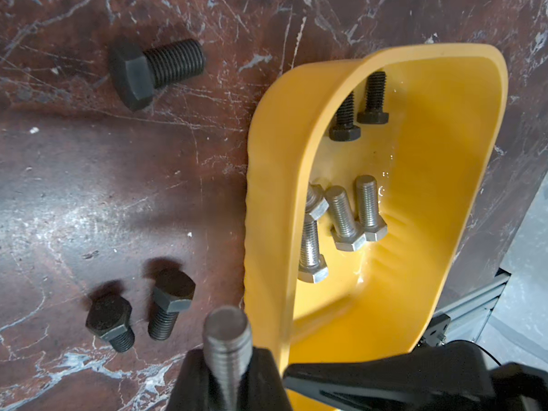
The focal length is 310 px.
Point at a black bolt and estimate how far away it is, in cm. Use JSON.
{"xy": [174, 287], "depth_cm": 18.3}
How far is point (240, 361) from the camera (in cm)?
8.0
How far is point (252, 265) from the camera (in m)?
0.20
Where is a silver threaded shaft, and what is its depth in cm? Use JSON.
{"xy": [336, 194], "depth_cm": 22.5}
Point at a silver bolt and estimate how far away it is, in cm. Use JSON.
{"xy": [373, 222], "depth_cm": 25.0}
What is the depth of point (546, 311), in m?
0.54
